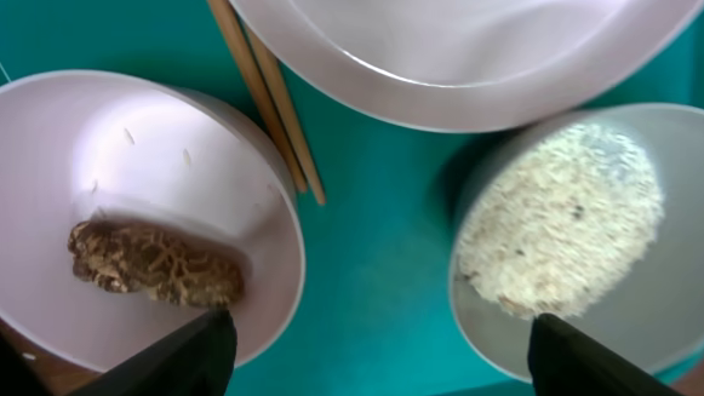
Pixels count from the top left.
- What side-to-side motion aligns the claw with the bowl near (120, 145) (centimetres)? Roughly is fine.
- left: 11 centimetres
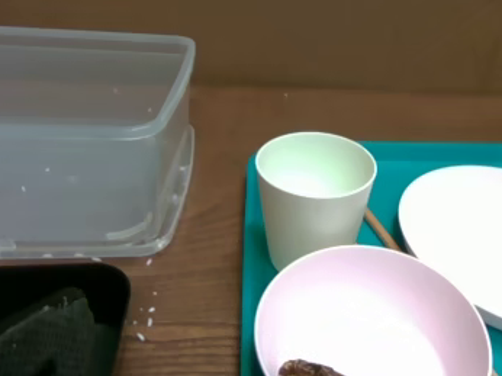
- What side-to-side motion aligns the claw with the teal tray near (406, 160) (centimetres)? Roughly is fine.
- right: 9 centimetres
